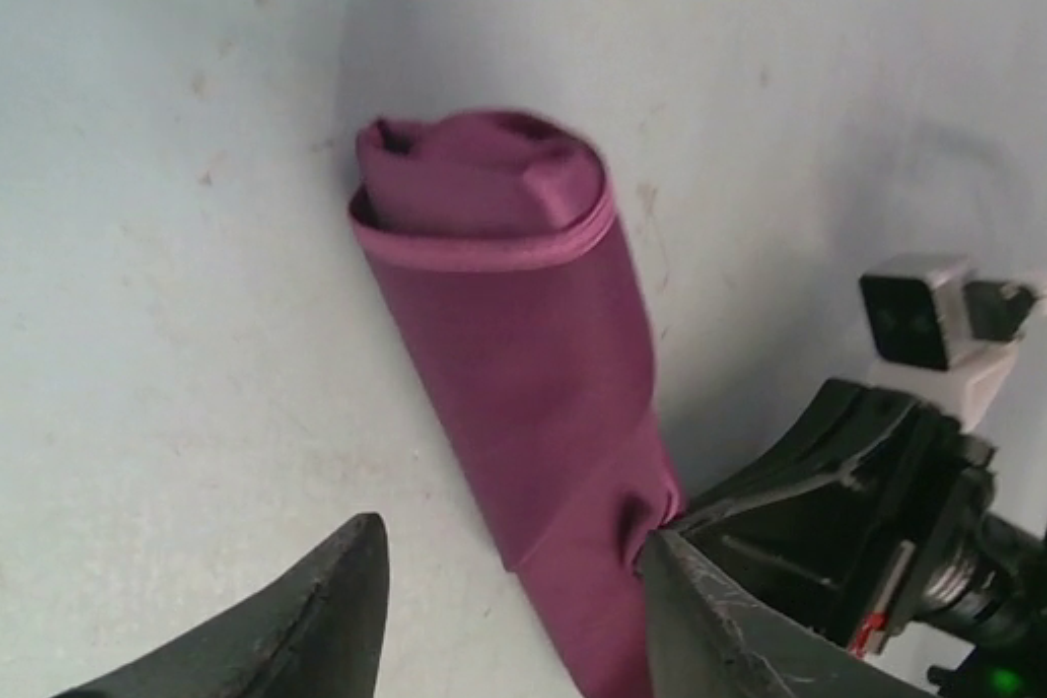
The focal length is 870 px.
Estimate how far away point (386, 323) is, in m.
0.262
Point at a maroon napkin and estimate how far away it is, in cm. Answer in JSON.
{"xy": [481, 212], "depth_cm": 20.1}
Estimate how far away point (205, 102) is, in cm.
21.5
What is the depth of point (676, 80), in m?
0.302
